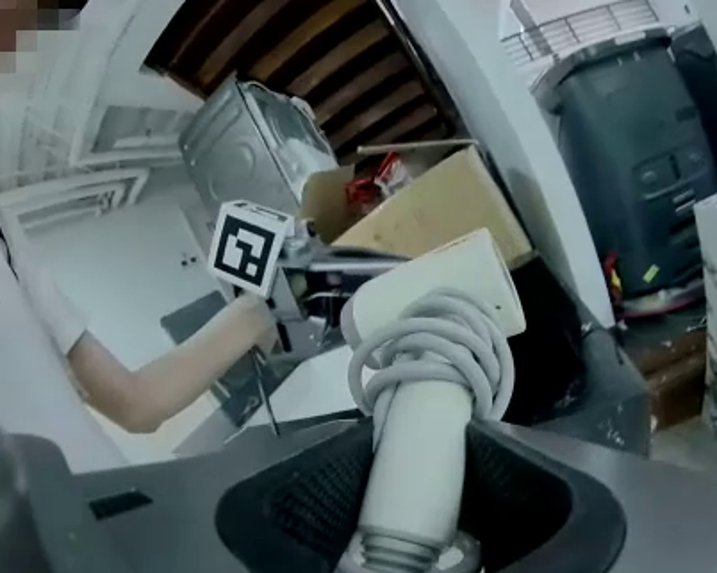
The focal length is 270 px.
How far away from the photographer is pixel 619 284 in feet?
2.355

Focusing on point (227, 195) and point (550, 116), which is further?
point (227, 195)

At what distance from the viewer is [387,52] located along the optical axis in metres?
1.624

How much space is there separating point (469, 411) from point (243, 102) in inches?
53.33

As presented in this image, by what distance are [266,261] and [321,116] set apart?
220.1 centimetres

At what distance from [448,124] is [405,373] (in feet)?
8.879

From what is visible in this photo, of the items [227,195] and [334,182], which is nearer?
[334,182]

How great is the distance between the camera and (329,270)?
0.829 ft

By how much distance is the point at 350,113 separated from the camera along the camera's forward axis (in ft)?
6.701

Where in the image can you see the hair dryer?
(418, 309)

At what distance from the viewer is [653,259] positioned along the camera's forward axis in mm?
589

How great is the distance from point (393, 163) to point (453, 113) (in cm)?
185.0

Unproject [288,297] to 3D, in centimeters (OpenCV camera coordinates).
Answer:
(-6.4, 0.9, 24.8)

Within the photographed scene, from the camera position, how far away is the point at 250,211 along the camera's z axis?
233 millimetres

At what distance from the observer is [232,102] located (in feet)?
3.401

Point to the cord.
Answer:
[430,347]

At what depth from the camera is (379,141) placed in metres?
2.294

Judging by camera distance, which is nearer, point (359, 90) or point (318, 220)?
point (318, 220)

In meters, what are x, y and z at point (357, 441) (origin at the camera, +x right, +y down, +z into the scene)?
(-0.002, 0.052, 0.085)
